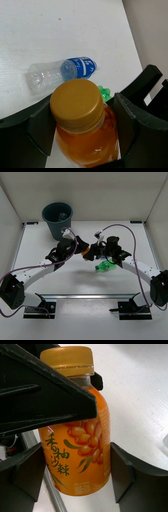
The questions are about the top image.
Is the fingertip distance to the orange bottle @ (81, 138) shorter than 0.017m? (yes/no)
no

